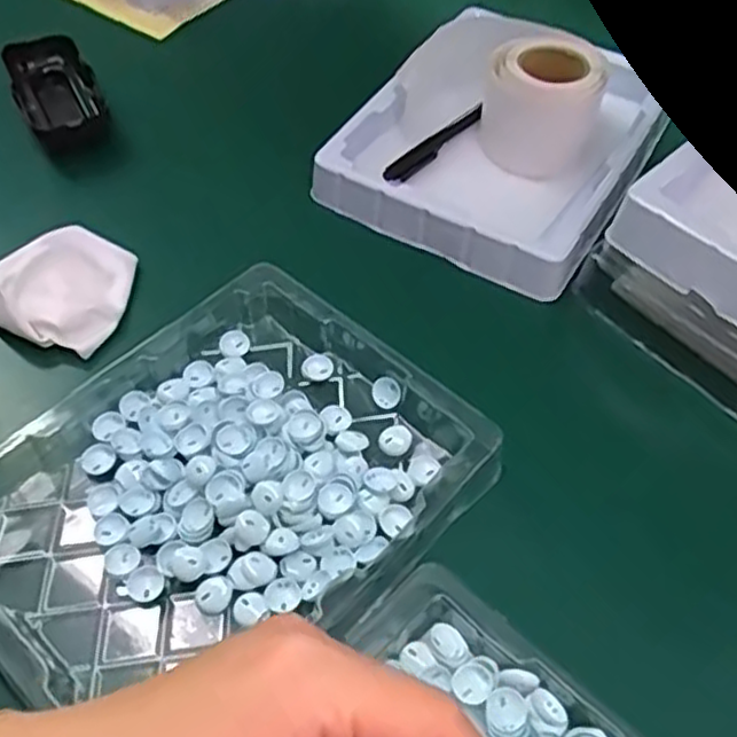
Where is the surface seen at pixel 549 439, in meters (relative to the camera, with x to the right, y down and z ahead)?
(0.107, 0.042, 0.472)

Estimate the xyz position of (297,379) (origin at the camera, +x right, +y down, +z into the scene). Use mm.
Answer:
(-37, 6, 415)

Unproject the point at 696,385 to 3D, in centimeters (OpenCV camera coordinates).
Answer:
(17.9, 0.9, 43.8)

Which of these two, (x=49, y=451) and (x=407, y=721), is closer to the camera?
(x=407, y=721)

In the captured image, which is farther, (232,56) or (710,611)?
(232,56)

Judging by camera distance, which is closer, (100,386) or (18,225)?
(100,386)

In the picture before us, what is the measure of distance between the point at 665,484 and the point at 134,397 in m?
0.286

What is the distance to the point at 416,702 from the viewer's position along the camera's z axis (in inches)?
7.73

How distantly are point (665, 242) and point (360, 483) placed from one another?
0.643 ft

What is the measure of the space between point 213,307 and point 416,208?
0.137 m

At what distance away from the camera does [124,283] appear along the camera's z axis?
45.5cm

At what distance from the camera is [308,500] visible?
0.359 meters

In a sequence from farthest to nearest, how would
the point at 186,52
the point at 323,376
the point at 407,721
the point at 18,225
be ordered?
the point at 186,52, the point at 18,225, the point at 323,376, the point at 407,721

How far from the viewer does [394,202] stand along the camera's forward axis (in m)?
0.481

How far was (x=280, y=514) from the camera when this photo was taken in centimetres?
35.4

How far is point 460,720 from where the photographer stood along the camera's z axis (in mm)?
199

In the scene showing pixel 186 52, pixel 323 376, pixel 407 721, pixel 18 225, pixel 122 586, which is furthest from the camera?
pixel 186 52

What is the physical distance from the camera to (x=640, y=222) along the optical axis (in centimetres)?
41.2

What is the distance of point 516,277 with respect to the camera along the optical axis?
46.8 cm

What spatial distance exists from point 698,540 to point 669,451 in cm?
4.9

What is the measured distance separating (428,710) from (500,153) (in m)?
0.404

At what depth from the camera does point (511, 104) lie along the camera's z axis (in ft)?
1.681

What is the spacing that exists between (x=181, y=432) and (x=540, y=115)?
30.1cm
